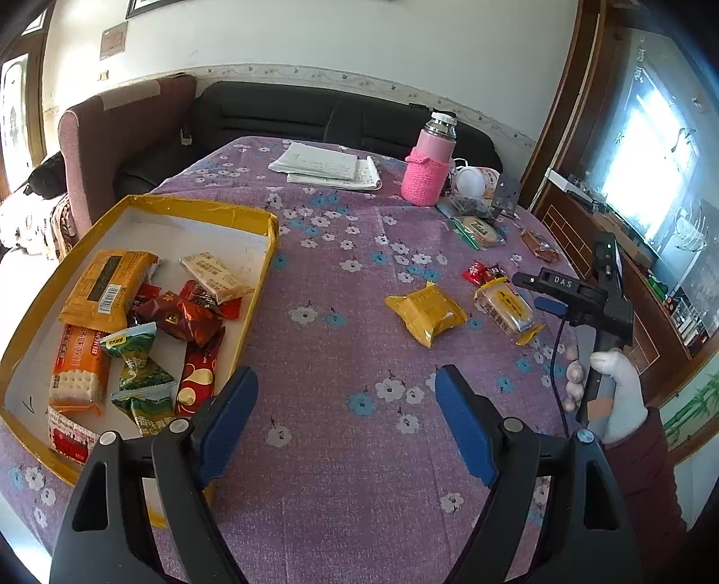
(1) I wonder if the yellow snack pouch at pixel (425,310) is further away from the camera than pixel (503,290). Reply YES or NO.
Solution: NO.
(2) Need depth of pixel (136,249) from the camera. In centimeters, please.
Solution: 26.0
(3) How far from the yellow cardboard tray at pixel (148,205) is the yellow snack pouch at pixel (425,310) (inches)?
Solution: 14.1
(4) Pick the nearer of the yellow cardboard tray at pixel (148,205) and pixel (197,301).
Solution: pixel (197,301)
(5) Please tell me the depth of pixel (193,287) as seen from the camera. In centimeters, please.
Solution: 23.1
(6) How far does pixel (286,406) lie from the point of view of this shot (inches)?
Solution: 7.8
